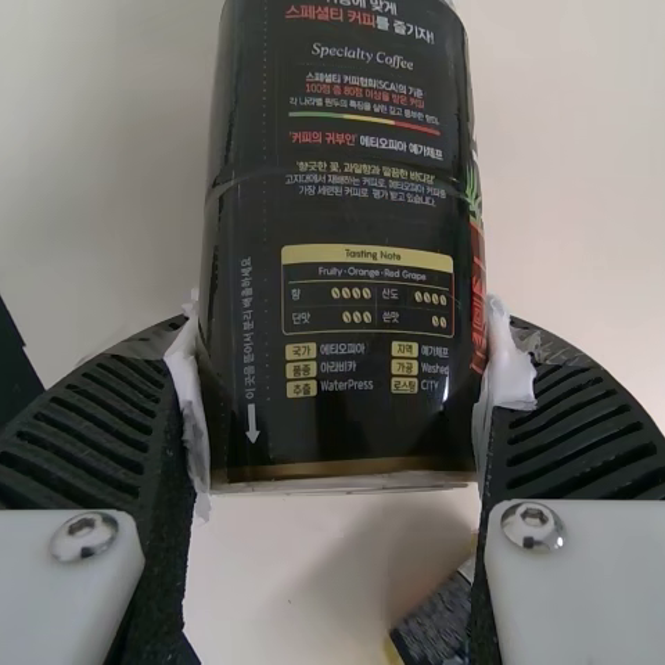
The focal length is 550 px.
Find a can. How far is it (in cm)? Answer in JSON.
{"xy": [344, 356], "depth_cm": 9.2}
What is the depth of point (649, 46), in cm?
24.7
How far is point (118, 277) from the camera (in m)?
0.171
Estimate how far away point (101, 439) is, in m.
0.081
